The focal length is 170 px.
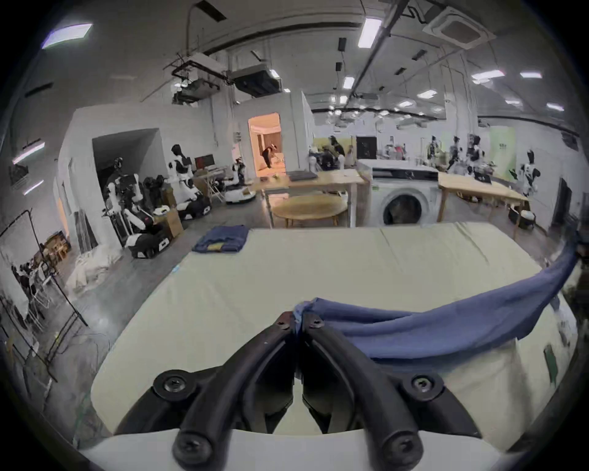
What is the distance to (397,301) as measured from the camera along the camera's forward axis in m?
0.443

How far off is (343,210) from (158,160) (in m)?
4.593

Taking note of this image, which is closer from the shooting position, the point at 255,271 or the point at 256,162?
the point at 255,271

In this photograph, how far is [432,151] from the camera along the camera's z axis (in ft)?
14.364

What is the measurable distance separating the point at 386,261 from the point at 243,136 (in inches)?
245.91

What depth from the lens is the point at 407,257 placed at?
619 millimetres

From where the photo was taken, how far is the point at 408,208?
3.928ft

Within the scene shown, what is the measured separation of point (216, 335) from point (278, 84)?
656.0 centimetres

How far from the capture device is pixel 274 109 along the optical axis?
4.808 meters

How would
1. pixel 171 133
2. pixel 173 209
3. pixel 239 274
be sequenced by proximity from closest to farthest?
pixel 239 274
pixel 173 209
pixel 171 133

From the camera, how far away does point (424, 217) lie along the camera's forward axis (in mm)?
1180

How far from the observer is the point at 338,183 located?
1.218m

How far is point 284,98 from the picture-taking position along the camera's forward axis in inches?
180.81

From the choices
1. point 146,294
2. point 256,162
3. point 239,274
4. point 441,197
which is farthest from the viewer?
point 256,162

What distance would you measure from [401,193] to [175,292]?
4.811 ft

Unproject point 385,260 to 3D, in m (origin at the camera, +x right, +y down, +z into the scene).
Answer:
(0.356, 0.095, 0.626)

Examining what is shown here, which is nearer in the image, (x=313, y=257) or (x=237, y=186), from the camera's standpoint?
(x=313, y=257)

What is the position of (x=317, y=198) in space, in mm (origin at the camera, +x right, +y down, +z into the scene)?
(245, -409, 1876)

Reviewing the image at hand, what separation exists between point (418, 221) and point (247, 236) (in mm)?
1316

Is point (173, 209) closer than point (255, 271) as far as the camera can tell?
No

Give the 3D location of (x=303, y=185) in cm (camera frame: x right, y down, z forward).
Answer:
(6.2, -37.8, 127.3)

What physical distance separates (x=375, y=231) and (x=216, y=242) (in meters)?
0.814

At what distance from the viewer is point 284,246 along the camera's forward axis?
80.2 centimetres
